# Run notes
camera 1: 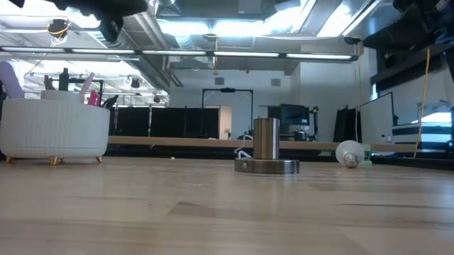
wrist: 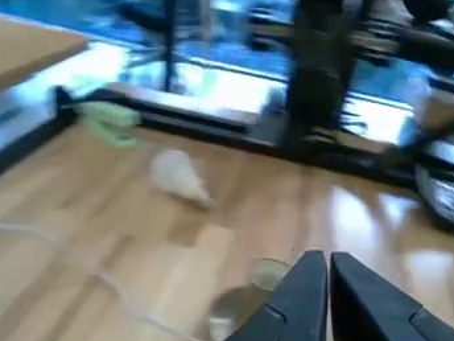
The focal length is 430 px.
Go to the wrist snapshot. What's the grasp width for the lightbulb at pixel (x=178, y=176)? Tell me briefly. The real-world width of the lightbulb at pixel (x=178, y=176) is close to 53 mm.
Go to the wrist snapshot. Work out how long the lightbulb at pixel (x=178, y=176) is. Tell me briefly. In real life, the lightbulb at pixel (x=178, y=176) is about 78 mm long.
